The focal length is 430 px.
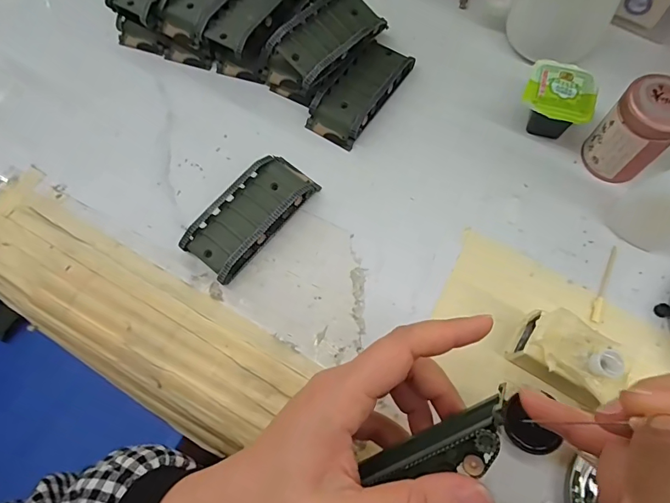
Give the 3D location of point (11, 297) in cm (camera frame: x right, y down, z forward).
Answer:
(-22.5, 3.2, 31.6)

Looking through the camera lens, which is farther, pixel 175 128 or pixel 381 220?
pixel 175 128

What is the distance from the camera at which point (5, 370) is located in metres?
0.638

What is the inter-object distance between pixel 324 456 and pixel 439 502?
4.8 centimetres

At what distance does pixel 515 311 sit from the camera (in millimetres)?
279

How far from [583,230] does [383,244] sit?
0.472 ft

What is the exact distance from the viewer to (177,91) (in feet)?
1.198

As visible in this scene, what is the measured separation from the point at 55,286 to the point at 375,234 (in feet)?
0.721

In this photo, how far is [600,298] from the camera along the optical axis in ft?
0.914

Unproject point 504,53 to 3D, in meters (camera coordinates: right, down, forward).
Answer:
(0.147, -0.171, 0.360)

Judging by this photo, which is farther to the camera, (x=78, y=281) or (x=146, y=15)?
(x=146, y=15)

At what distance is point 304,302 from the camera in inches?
11.54

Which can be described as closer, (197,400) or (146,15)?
(197,400)

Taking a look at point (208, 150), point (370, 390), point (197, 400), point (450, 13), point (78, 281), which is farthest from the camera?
point (450, 13)

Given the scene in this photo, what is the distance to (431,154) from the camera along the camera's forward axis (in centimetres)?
33.2

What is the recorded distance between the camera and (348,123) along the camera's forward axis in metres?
0.329

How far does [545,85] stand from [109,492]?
1.189 ft

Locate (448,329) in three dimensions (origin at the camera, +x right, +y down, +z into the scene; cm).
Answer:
(5.2, 3.6, 19.2)

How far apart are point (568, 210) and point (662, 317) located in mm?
93

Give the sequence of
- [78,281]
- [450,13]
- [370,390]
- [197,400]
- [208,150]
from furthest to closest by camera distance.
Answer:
[450,13] → [208,150] → [78,281] → [197,400] → [370,390]

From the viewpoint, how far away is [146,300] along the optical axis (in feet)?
0.980

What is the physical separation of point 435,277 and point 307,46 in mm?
198

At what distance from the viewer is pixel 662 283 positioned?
0.279 meters
